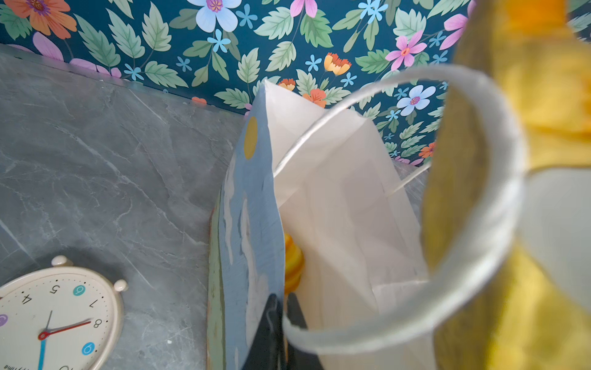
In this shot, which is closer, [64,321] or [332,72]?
[64,321]

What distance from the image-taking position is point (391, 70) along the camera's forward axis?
45.7 cm

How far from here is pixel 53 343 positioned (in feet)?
0.687

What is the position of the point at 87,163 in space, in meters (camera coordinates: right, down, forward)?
(-0.301, -0.035, 0.316)

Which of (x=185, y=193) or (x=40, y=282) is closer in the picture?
(x=40, y=282)

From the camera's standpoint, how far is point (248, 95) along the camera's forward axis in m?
0.478

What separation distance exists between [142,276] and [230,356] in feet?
0.665

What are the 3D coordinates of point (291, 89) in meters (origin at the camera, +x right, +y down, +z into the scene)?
(0.017, -0.210, 0.477)

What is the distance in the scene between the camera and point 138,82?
429 millimetres

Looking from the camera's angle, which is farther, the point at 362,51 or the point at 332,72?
the point at 332,72

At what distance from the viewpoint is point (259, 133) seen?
13.3cm

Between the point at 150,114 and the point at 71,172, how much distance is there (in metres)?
0.153

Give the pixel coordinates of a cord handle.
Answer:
(479, 224)

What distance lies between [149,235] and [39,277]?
0.361 feet

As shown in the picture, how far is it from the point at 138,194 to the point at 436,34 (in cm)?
60.6

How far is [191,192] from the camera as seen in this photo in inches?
14.34

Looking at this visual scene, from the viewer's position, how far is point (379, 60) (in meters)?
0.437

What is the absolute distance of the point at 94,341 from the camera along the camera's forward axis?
0.727 feet
